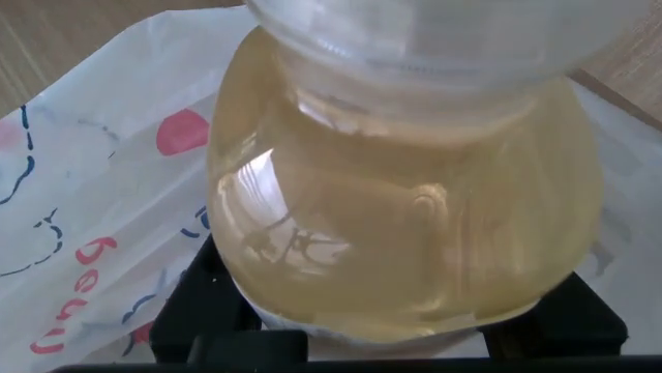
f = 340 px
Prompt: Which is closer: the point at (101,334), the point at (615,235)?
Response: the point at (101,334)

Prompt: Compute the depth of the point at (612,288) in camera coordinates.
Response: 18.2 centimetres

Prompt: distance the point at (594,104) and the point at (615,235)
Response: 7.8 centimetres

